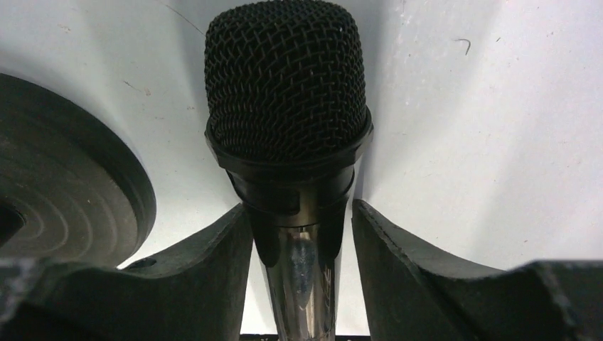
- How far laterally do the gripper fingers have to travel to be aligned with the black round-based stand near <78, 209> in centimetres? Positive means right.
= -9.6
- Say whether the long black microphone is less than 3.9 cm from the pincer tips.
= no
